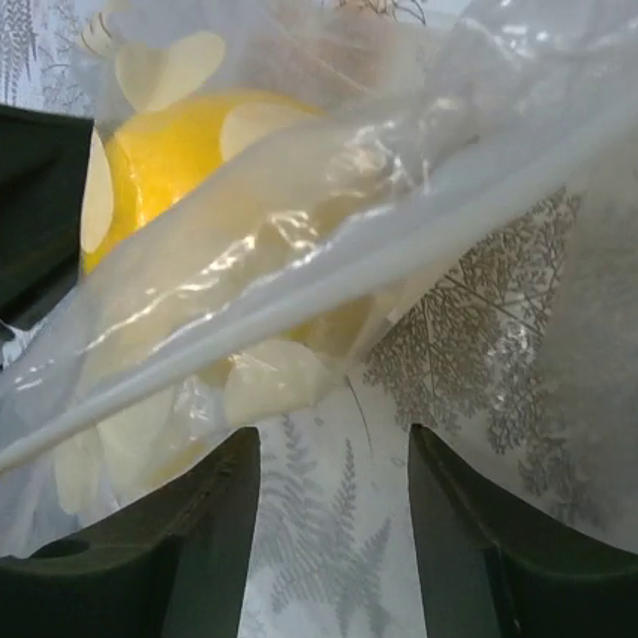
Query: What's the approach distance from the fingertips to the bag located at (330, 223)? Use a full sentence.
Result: Along where the gripper points, the separation between its tips and the bag located at (330, 223) is 2.7 cm.
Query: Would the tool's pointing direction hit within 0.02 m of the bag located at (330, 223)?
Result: No
